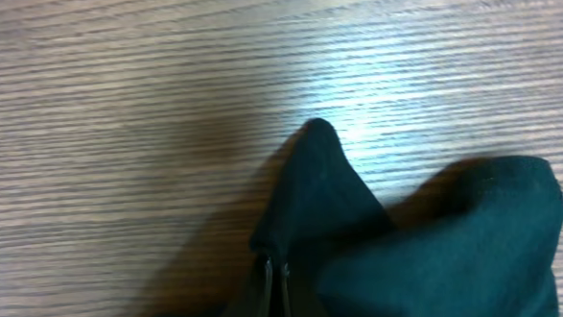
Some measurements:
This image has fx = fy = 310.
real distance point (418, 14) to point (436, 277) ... 11 cm
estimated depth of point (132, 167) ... 14 cm
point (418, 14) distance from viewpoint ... 13 cm
